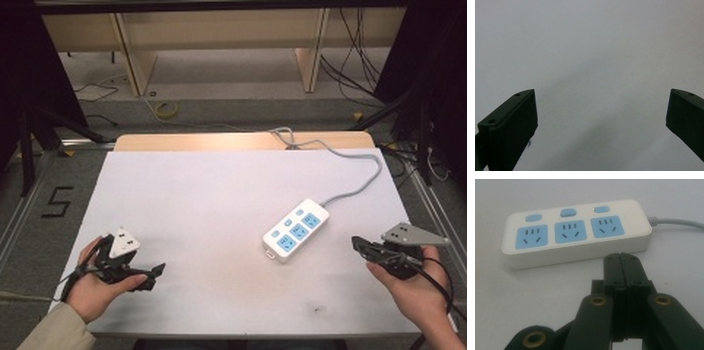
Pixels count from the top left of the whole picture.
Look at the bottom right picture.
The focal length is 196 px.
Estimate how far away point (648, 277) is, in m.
0.22
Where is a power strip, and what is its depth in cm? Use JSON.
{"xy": [576, 237], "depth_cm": 21.3}
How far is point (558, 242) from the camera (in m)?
0.21
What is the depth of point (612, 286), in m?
0.08
